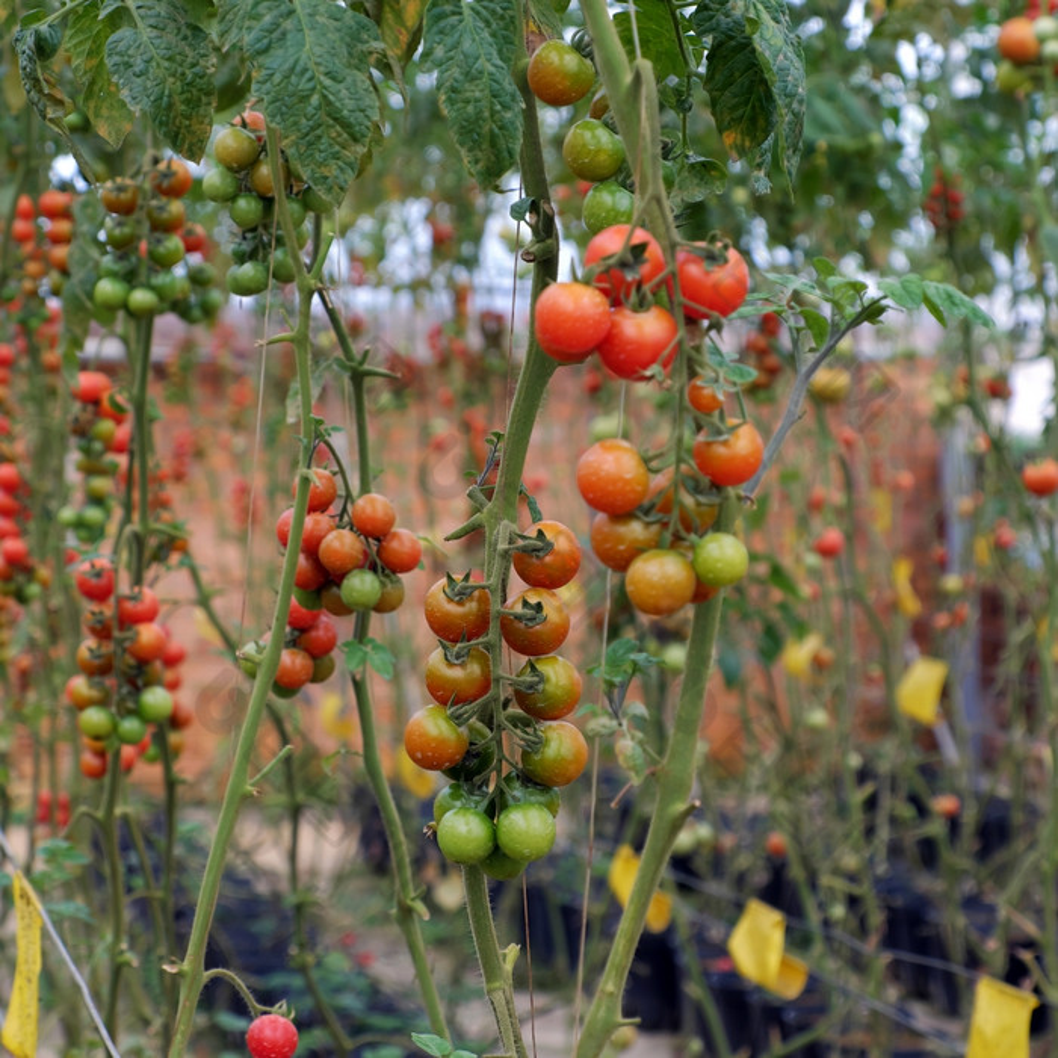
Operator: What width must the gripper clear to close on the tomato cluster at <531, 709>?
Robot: about 0.07 m
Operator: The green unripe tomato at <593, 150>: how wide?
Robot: about 0.03 m
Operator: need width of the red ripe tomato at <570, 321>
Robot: about 0.03 m
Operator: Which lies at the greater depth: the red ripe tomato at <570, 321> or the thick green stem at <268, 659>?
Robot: the thick green stem
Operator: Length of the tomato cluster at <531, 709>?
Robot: about 0.15 m
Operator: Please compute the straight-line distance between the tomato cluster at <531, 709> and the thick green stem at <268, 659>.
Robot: about 0.17 m
